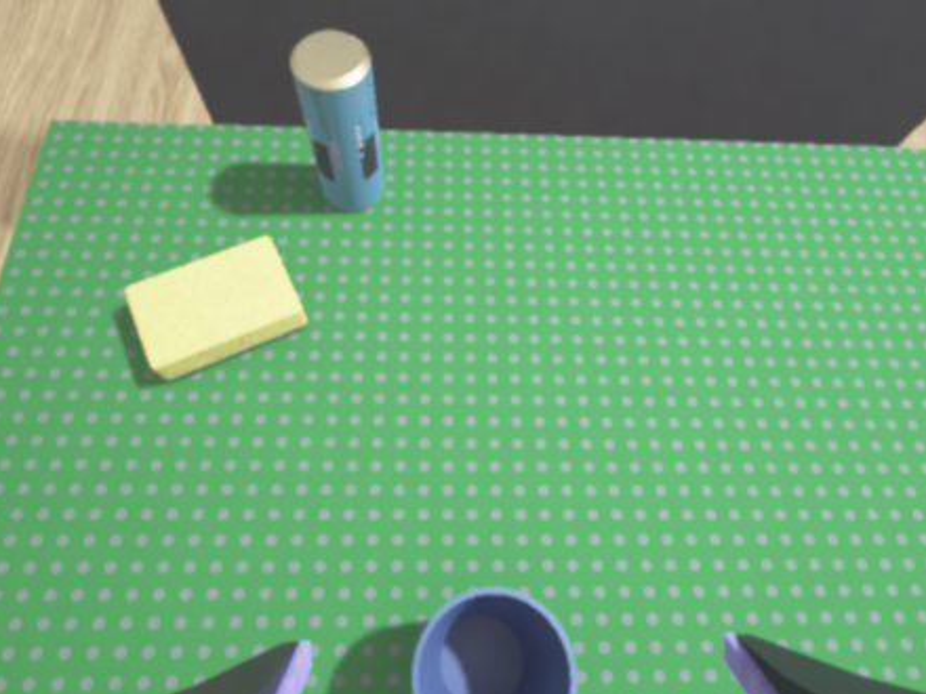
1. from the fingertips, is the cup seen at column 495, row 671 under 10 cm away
No
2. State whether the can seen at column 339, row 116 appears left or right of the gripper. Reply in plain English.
Compared with the jaws, the can seen at column 339, row 116 is off to the left.
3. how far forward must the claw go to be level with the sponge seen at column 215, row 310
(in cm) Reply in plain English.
The approach depth from the fingertips to the sponge seen at column 215, row 310 is about 29.1 cm.
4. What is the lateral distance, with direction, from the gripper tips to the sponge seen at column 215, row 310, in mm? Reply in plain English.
The lateral offset of the sponge seen at column 215, row 310 from the gripper fingertips is 198 mm left.
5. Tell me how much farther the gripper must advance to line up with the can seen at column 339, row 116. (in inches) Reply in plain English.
Counting only the direction the gripper points, the can seen at column 339, row 116 is ahead of the jaw tips by 11.5 in.
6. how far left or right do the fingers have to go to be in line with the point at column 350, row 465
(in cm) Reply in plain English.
The side offset from the fingertips to the point at column 350, row 465 works out to 9.7 cm left.
